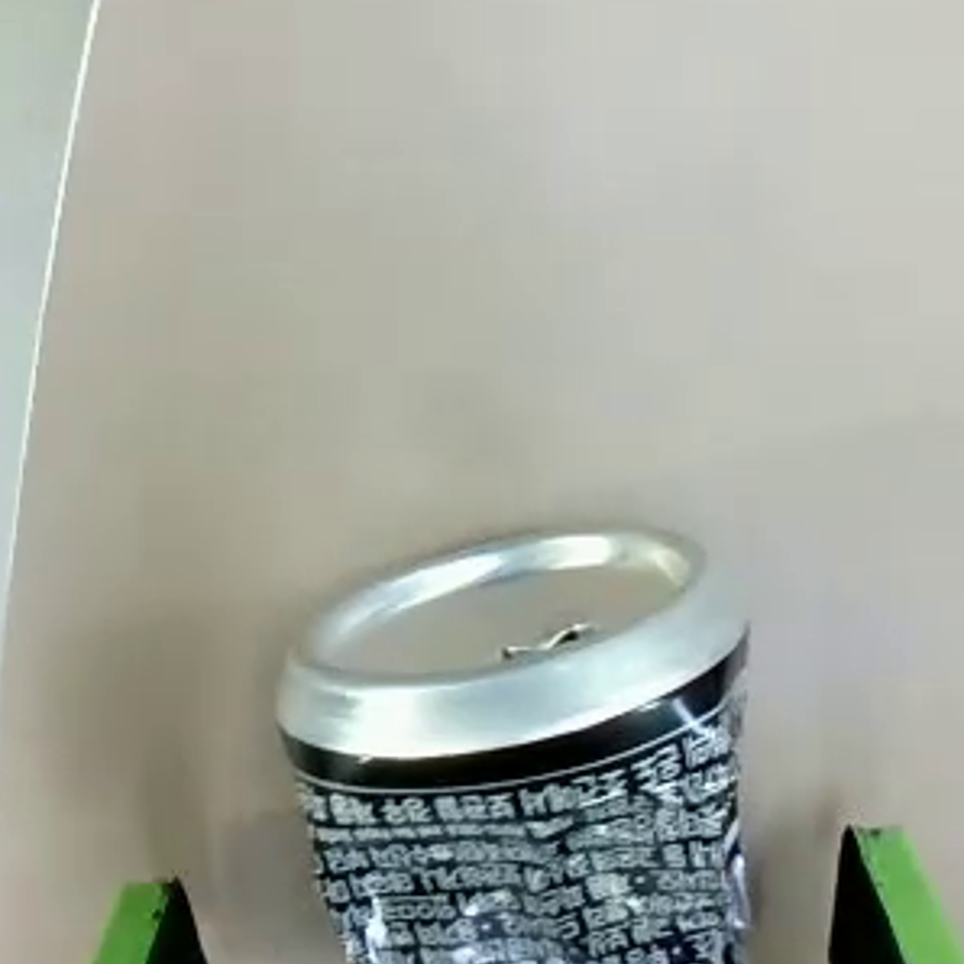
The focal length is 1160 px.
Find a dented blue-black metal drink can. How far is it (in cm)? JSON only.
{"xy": [515, 713], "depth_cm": 10.3}
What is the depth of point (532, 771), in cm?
10.4
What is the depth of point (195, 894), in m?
0.158
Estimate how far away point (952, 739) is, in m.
0.149
